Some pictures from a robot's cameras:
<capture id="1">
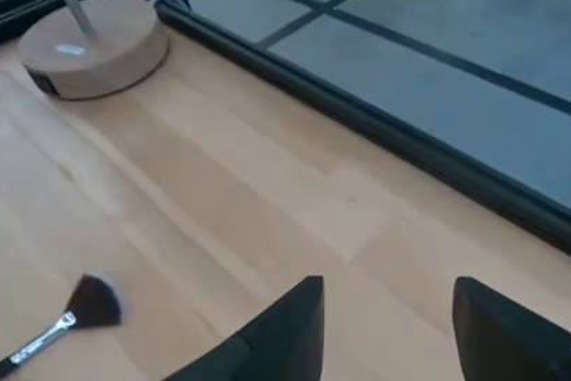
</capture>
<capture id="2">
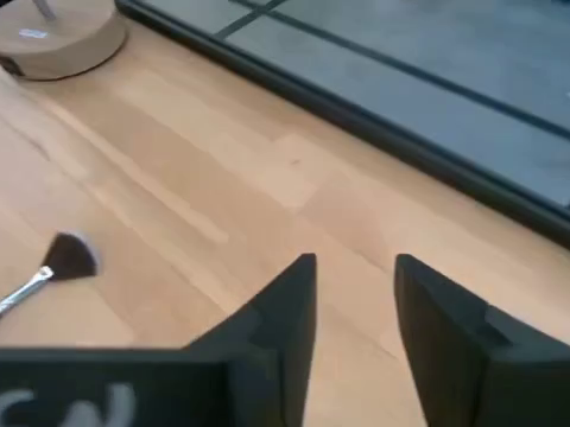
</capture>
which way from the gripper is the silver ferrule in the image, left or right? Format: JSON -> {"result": "left"}
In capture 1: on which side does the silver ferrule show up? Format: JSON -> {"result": "left"}
